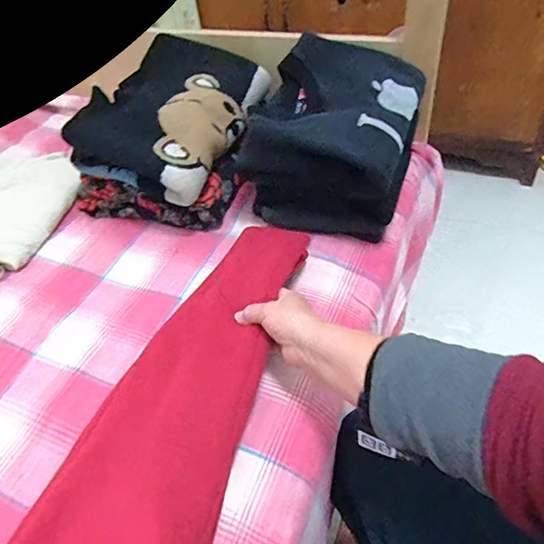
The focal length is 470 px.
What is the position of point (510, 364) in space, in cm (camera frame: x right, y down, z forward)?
(17.2, 6.7, 33.6)

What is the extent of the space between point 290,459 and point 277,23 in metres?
1.303

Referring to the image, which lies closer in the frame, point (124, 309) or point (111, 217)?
point (124, 309)

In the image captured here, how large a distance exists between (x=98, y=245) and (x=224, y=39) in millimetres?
420

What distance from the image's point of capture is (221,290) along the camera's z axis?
0.590 metres

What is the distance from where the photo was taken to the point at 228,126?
0.734 meters

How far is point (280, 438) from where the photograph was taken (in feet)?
1.663

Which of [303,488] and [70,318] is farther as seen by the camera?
[70,318]

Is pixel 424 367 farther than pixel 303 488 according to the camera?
No

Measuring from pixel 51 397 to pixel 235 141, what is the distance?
0.456m

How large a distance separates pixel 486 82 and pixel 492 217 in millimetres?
440

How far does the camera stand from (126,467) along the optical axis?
44.7 centimetres

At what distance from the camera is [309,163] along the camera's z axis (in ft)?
2.082

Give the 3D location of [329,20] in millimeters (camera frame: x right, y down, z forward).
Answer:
(165, -722, 1340)

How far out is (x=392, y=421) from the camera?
38.5 cm

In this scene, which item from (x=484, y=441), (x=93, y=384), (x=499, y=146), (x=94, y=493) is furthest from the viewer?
(x=499, y=146)

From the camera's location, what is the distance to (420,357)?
39.0 centimetres

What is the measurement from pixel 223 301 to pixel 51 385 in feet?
0.760

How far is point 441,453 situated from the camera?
0.353 meters

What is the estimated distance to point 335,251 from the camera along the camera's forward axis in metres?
0.701

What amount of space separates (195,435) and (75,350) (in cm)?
23.5

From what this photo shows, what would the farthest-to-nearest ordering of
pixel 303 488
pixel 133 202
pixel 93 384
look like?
pixel 133 202
pixel 93 384
pixel 303 488

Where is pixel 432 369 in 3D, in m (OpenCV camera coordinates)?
(0.129, 0.079, 0.377)
